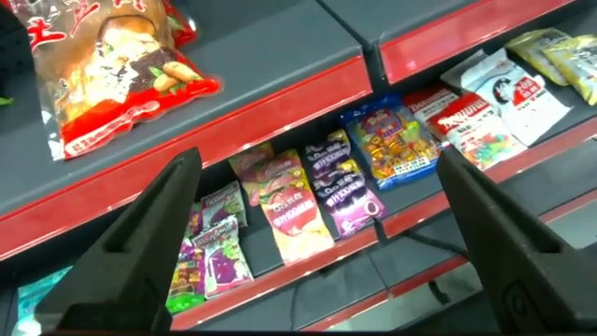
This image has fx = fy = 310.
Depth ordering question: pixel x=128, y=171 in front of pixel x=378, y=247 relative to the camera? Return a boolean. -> True
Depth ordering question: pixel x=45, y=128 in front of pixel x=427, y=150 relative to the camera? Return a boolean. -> True
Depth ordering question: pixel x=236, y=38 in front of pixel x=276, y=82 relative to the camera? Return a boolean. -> False
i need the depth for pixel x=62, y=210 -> 31.5cm
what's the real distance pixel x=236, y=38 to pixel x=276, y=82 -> 11.5cm
